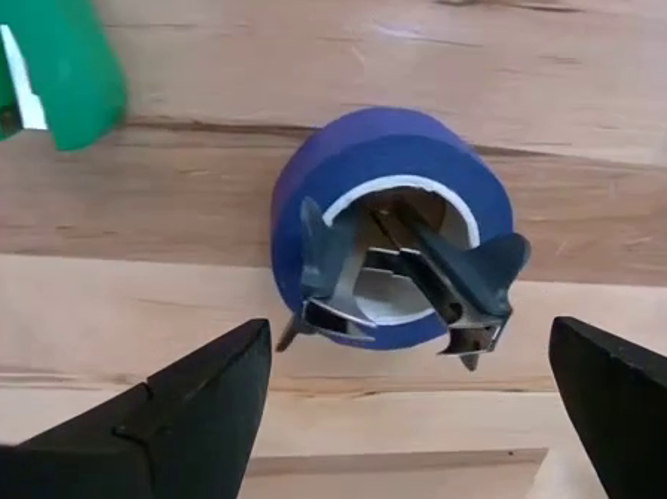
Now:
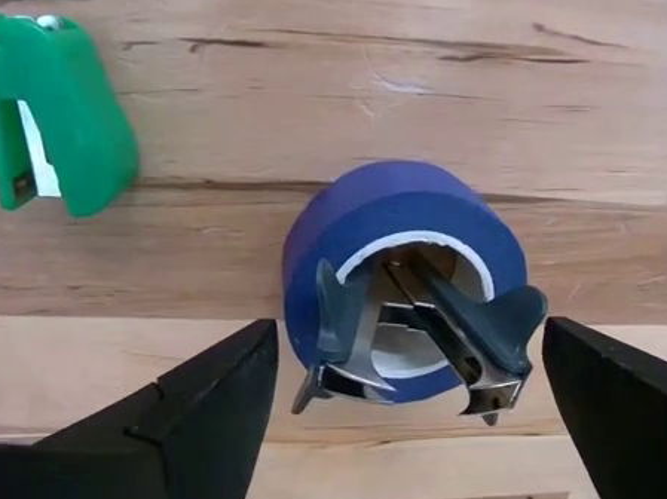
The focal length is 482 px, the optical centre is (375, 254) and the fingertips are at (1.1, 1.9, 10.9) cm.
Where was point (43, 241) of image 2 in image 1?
[31, 177]
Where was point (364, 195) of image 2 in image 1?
[352, 138]
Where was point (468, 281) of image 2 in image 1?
[455, 230]
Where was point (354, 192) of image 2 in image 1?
[342, 136]
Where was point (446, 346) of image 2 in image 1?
[431, 294]
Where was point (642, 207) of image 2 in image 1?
[631, 165]
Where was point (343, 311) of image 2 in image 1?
[328, 251]
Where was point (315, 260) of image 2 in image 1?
[300, 198]
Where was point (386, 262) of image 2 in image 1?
[375, 210]
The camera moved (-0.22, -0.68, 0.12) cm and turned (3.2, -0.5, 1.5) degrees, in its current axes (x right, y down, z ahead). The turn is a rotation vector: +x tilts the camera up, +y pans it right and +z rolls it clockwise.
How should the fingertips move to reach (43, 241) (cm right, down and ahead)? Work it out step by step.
Same point in image 1: (31, 177)
Lens distortion: small
Corrected for the turn = (31, 177) rotated by (-3.2, 0.5, -1.5) degrees = (38, 214)
Shift in y = 214 - 241 = -27 px
Pixels from centre = 214 - 254 = -40 px
Depth = (focal length × move down - pixels from centre × move ahead) / shift = (482 × (-0.68) - (-40) × 0.12) / (-27) = (-327.76 - (-4.8)) / (-27) = -322.96 / (-27) = 12.0 cm
Right of the camera = (x - centre x) × depth / focal length = (43 - 375) × 12.0 / 482 = -8.3 cm
Down from the camera = (y - centre y) × depth / focal length = (241 - 254) × 12.0 / 482 = -0.3 cm
From the fingertips = (right, down, depth) - fingertips = (-8.3, -0.3, 12.0) - (1.1, 1.9, 10.9) = (-9.4, -2.2, 1.1) cm
Between the fingers? no
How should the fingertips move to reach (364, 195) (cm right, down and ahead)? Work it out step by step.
Same point in image 1: (352, 138)
Lens distortion: small
Corrected for the turn = (352, 138) rotated by (-3.2, 0.5, -1.5) degrees = (354, 167)
Shift in y = 167 - 195 = -28 px
Pixels from centre = 167 - 254 = -87 px
Depth = (focal length × move down - pixels from centre × move ahead) / shift = (482 × (-0.68) - (-87) × 0.12) / (-28) = (-327.76 - (-10.44)) / (-28) = -317.32 / (-28) = 11.3 cm
Right of the camera = (x - centre x) × depth / focal length = (364 - 375) × 11.3 / 482 = -0.3 cm
Down from the camera = (y - centre y) × depth / focal length = (195 - 254) × 11.3 / 482 = -1.4 cm
From the fingertips = (right, down, depth) - fingertips = (-0.3, -1.4, 11.3) - (1.1, 1.9, 10.9) = (-1.4, -3.3, 0.4) cm
Between the fingers? no
